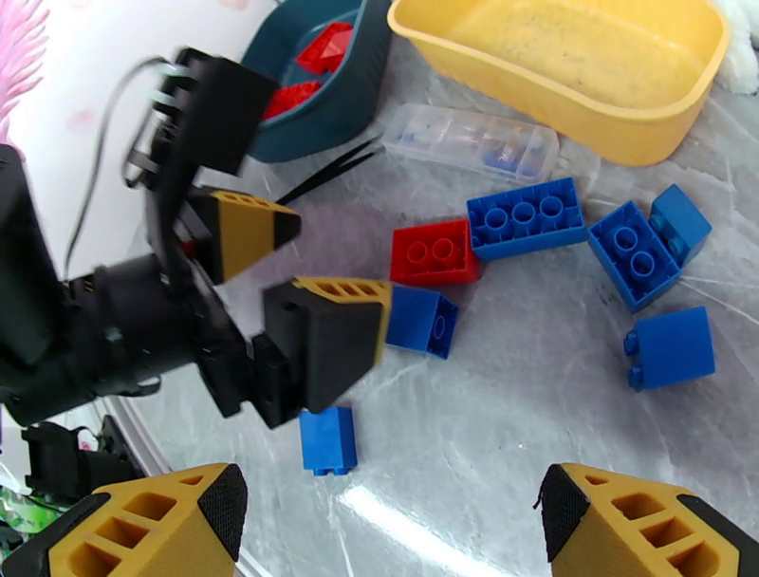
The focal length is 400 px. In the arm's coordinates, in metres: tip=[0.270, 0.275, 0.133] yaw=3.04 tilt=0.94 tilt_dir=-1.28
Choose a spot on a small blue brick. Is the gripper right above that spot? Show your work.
Small blue brick: pixel (670, 349)
Going straight down, the gripper lands at: (503, 458)
Offset right in the image: about 0.089 m
Offset up in the image: about 0.040 m
Image right, in the arm's axes = (cos(yaw), sin(yaw)) = (cos(3.04), sin(3.04)) = (-0.995, 0.101)
Image up, in the arm's axes = (-sin(yaw), cos(yaw)) = (-0.101, -0.995)
Move = offset right * image right + offset up * image up = 0.089 * (-0.995, 0.101) + 0.040 * (-0.101, -0.995) = (-0.093, -0.031) m
New position = tip + move = (0.270, 0.275) + (-0.093, -0.031) = (0.177, 0.244) m
Distance to move = sqrt((-0.093)^2 + (-0.031)^2) = 0.098 m
Lined up (within 0.02 m)? 0.098 >= 0.02, so no
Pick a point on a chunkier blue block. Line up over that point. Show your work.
Chunkier blue block: pixel (327, 441)
Going straight down, the gripper lands at: (503, 458)
Offset right in the image: about -0.103 m
Offset up in the image: about 0.012 m
Image right, in the arm's axes = (cos(yaw), sin(yaw)) = (cos(3.04), sin(3.04)) = (-0.995, 0.101)
Image up, in the arm's axes = (-sin(yaw), cos(yaw)) = (-0.101, -0.995)
Move = offset right * image right + offset up * image up = -0.103 * (-0.995, 0.101) + 0.012 * (-0.101, -0.995) = (0.101, -0.022) m
New position = tip + move = (0.270, 0.275) + (0.101, -0.022) = (0.371, 0.253) m
Distance to move = sqrt(0.101^2 + (-0.022)^2) = 0.103 m
Lined up already (within 0.02 m)? 0.103 >= 0.02, so no
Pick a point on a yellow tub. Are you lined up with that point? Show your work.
Yellow tub: pixel (615, 73)
Going straight down, the gripper lands at: (503, 458)
Offset right in the image: about 0.121 m
Offset up in the image: about 0.235 m
Image right, in the arm's axes = (cos(yaw), sin(yaw)) = (cos(3.04), sin(3.04)) = (-0.995, 0.101)
Image up, in the arm's axes = (-sin(yaw), cos(yaw)) = (-0.101, -0.995)
Move = offset right * image right + offset up * image up = 0.121 * (-0.995, 0.101) + 0.235 * (-0.101, -0.995) = (-0.144, -0.222) m
New position = tip + move = (0.270, 0.275) + (-0.144, -0.222) = (0.126, 0.053) m
Distance to move = sqrt((-0.144)^2 + (-0.222)^2) = 0.265 m
Lined up (within 0.02 m)? 0.265 >= 0.02, so no
